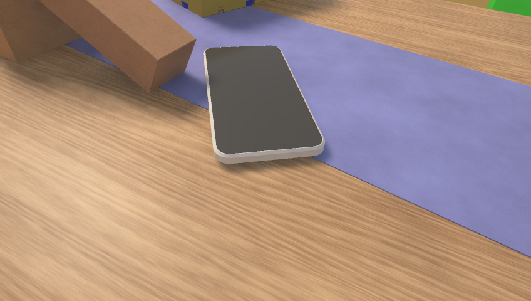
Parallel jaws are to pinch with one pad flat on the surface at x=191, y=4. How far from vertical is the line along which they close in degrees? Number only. 90
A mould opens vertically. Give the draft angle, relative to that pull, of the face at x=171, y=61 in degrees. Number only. 26
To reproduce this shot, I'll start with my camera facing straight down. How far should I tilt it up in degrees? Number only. 48
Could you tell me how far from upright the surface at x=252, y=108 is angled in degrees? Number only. 90
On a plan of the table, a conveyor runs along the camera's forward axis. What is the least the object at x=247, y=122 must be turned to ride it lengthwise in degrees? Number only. 13
